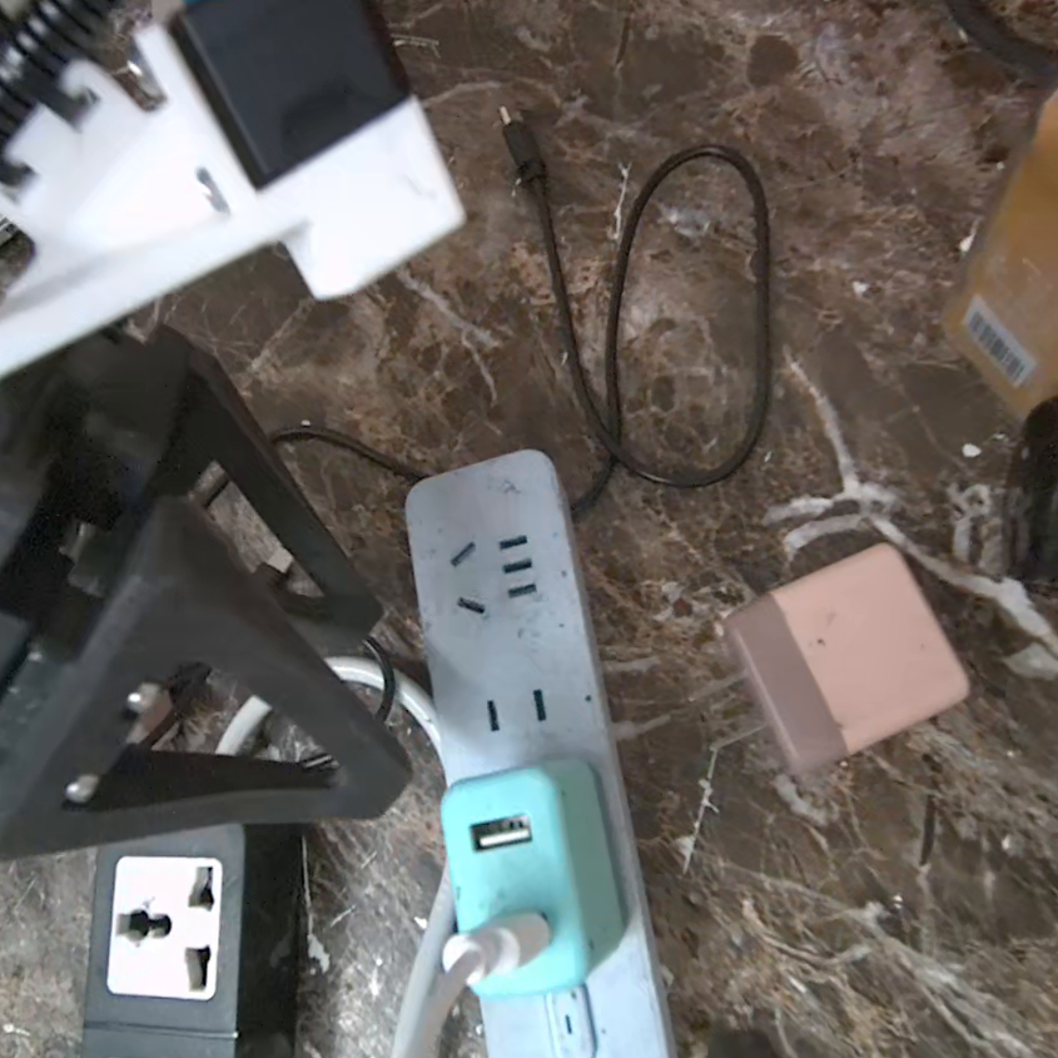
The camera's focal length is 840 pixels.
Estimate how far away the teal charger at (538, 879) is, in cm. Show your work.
True size ≈ 3.3 cm
Edge pixels: (458, 899), (614, 862)
Size in the image = √((614 - 458)² + (899 - 862)²) = 160 px
Distance from the camera = focal length × true size / size in the image = 840 × 3.3 / 160 = 17.3 cm
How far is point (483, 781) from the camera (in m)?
0.172
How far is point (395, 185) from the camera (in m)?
0.143
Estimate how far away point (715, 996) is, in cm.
22.3
